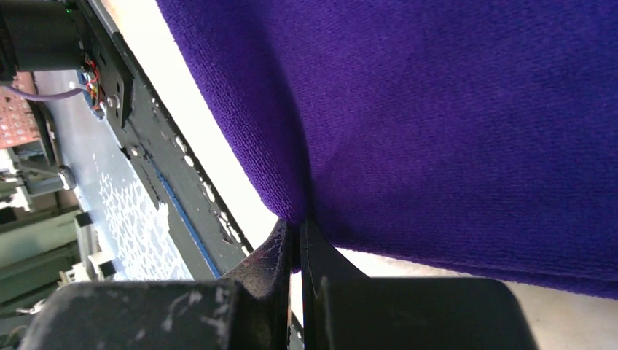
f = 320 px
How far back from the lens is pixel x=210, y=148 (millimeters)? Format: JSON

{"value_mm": 222}

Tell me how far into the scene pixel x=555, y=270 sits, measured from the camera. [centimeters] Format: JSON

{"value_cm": 8.5}

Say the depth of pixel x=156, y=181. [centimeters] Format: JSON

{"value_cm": 30.2}

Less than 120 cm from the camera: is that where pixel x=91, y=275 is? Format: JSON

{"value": true}

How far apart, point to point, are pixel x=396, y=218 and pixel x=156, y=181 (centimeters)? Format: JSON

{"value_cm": 25.9}

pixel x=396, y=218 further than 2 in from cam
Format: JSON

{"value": true}

